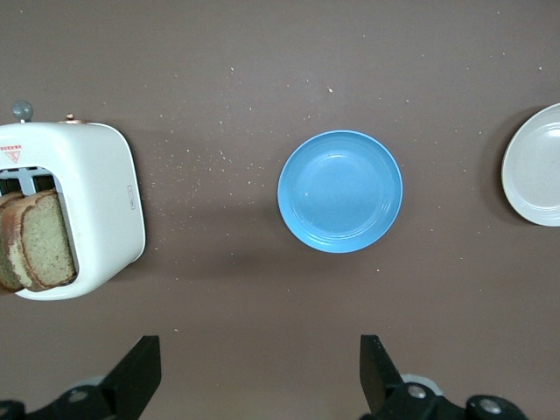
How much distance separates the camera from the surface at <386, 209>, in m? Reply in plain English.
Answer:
Its depth is about 0.551 m.
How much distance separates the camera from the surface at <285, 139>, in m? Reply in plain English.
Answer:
Its depth is about 0.543 m.
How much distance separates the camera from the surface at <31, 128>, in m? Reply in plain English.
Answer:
Its depth is about 0.386 m.
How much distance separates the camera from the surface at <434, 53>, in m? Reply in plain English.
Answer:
Its depth is about 0.514 m.
